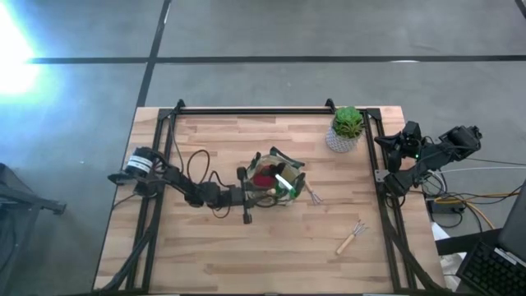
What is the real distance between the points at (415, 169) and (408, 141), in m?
0.245
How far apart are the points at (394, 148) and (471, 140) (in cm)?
18.3
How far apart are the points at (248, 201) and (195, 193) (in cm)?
17.4
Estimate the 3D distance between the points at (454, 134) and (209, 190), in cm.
70.3
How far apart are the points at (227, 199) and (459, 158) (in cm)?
66.7
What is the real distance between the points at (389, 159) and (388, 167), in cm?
3.3
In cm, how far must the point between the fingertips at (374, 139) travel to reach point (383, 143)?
3.7
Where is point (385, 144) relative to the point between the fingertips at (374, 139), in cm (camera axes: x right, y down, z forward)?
2.0, 1.7, -3.1
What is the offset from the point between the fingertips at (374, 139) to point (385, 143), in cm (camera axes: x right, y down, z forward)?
1.9, 1.4, -4.0
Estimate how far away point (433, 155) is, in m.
0.670
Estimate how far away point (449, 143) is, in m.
0.697
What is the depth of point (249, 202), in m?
0.847
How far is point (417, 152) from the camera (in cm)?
75.6
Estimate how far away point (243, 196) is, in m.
0.869
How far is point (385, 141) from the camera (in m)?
0.820
